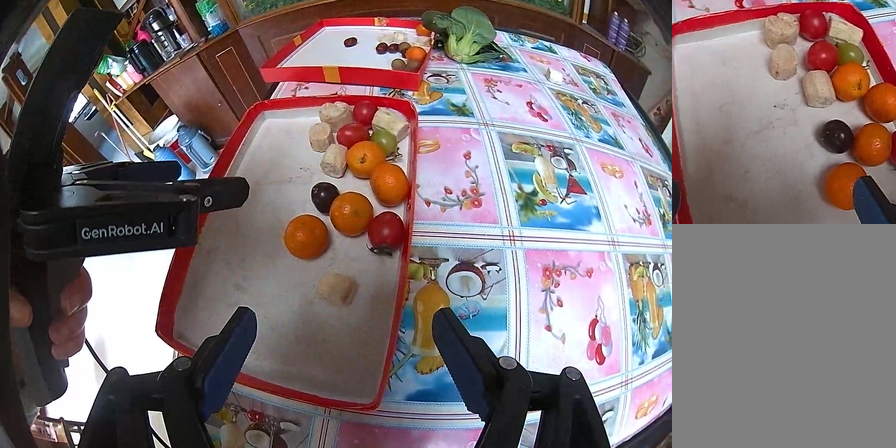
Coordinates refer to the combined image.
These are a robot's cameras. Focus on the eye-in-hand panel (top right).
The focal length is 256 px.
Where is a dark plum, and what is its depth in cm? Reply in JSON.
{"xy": [837, 135], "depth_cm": 19.3}
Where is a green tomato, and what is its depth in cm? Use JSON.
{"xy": [850, 53], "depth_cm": 22.9}
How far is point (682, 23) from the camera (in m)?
0.22
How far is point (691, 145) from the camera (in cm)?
20.5
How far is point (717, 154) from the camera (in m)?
0.20
